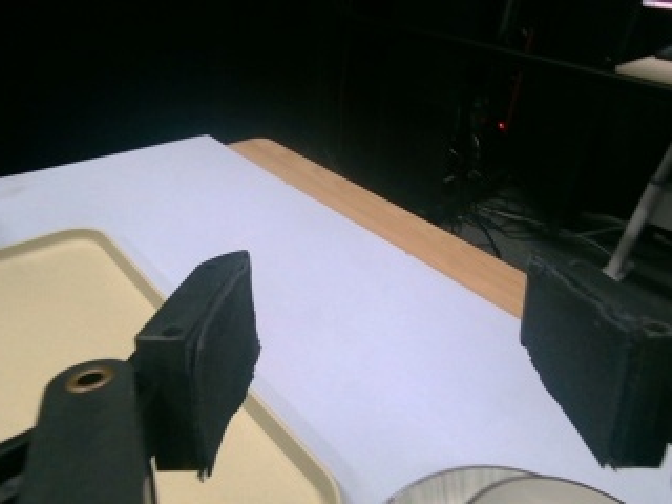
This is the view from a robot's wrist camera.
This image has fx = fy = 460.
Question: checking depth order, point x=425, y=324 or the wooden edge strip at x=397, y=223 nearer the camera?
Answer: Point x=425, y=324, I think.

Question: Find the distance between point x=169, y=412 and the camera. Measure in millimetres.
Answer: Point x=169, y=412 sits about 69 millimetres away.

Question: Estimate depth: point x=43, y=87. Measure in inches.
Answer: I'd say 33.7 inches.

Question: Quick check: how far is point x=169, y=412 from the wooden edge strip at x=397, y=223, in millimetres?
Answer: Estimated: 502 millimetres.

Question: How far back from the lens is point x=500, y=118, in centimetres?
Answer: Close to 201.0 centimetres.

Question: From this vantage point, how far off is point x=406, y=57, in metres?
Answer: Approximately 1.568 metres.

